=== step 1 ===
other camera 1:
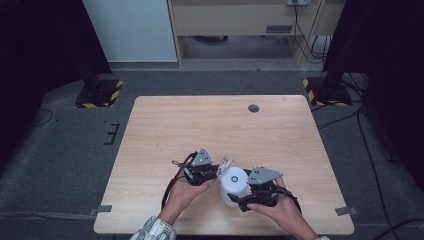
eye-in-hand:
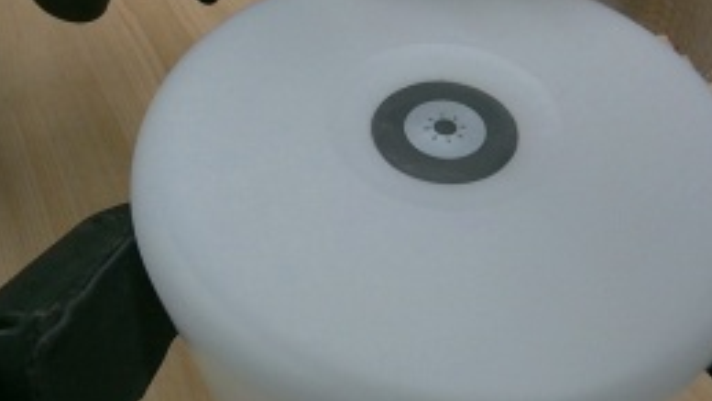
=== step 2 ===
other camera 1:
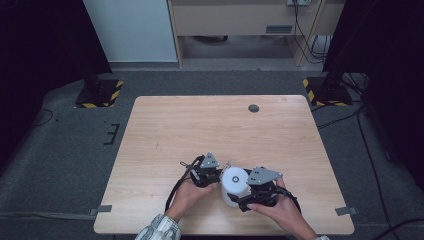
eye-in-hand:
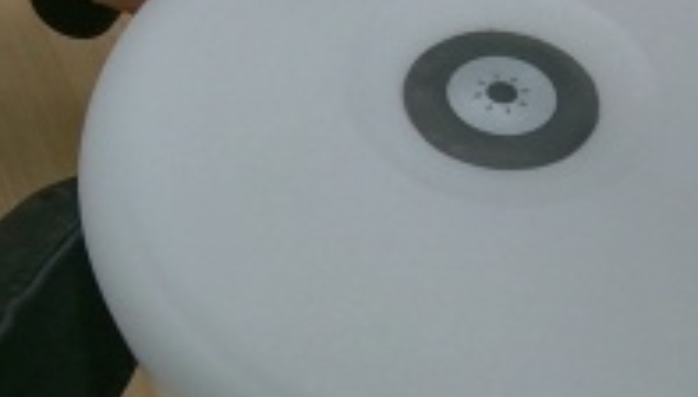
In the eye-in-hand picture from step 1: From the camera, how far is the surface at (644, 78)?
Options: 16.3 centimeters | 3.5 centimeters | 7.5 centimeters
7.5 centimeters
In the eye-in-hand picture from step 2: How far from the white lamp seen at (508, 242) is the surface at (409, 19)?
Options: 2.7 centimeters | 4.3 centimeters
2.7 centimeters
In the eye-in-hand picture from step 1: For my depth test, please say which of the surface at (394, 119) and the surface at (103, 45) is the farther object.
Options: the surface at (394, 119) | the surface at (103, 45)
the surface at (103, 45)
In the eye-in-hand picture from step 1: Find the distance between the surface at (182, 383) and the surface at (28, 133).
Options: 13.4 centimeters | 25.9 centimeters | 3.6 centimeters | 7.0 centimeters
13.4 centimeters
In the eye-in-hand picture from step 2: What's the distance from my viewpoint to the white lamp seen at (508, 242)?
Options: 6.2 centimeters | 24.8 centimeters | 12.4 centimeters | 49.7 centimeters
6.2 centimeters
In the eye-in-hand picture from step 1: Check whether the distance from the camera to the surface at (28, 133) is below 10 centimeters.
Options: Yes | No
No
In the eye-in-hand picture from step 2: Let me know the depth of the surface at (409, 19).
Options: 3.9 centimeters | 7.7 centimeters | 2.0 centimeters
7.7 centimeters
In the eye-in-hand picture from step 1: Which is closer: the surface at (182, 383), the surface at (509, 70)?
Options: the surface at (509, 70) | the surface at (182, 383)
the surface at (509, 70)
